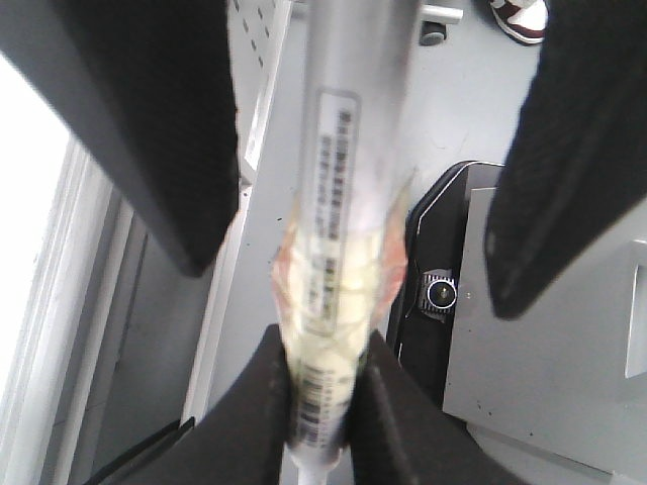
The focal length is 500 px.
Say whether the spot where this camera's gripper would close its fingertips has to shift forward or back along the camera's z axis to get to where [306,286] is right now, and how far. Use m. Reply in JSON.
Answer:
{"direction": "back", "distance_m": 0.031}

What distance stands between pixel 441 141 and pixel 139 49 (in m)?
1.059

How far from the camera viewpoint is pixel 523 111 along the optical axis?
7.1cm

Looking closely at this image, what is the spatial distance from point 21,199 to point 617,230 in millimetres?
517

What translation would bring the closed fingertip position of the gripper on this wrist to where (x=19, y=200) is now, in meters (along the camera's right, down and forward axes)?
(-0.123, -0.042, 0.087)

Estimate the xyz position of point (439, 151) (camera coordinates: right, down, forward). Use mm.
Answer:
(247, -153, 1071)

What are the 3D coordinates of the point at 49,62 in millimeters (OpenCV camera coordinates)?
(-31, -18, 57)

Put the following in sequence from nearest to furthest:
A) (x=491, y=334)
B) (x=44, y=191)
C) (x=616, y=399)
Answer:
1. (x=44, y=191)
2. (x=616, y=399)
3. (x=491, y=334)

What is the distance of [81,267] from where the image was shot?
22.1 centimetres

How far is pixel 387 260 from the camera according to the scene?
0.328 ft

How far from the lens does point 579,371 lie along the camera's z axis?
521mm

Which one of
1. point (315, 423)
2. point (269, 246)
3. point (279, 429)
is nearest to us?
point (279, 429)

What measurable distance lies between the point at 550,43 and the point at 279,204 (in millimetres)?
1013

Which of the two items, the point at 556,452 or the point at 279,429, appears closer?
the point at 279,429

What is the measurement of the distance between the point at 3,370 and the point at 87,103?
0.191m

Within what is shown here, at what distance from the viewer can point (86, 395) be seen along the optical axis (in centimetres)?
33.0

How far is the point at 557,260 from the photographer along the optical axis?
70 millimetres

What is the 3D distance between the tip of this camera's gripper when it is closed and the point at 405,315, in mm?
853

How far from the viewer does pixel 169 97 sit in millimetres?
70

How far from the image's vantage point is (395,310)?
1.002m

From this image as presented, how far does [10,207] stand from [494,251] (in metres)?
0.196

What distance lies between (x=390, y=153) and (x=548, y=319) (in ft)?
1.915

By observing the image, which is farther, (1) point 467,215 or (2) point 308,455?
(1) point 467,215

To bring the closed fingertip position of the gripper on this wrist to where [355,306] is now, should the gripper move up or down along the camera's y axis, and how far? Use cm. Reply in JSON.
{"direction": "up", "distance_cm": 1.8}

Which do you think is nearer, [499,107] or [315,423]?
[315,423]

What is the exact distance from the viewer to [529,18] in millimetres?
1052

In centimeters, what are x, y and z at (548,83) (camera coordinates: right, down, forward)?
(2.8, -1.7, 6.3)
